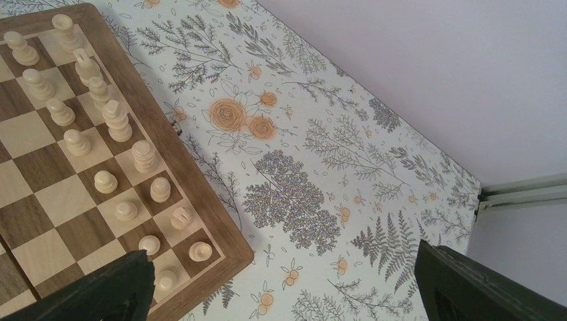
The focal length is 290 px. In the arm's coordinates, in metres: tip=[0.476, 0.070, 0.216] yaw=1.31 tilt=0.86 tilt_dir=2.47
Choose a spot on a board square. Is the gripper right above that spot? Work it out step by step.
Board square: at (85, 233)
Where the gripper would land: (208, 262)
Gap right in the picture ≈ -0.095 m
Gap up in the picture ≈ 0.020 m
Picture right, in the arm's axes = (cos(yaw), sin(yaw)) = (cos(1.31), sin(1.31)) = (0.258, 0.966)
Picture up, in the arm's axes = (-sin(yaw), cos(yaw)) = (-0.966, 0.258)
Move = gap right * picture right + gap up * picture up = -0.095 * (0.258, 0.966) + 0.020 * (-0.966, 0.258) = (-0.044, -0.087) m
Goal = tip + move = (0.476, 0.070) + (-0.044, -0.087) = (0.432, -0.017) m
Distance to move = sqrt((-0.044)^2 + (-0.087)^2) = 0.097 m
Lined up (within 0.02 m)? 0.097 >= 0.02, so no
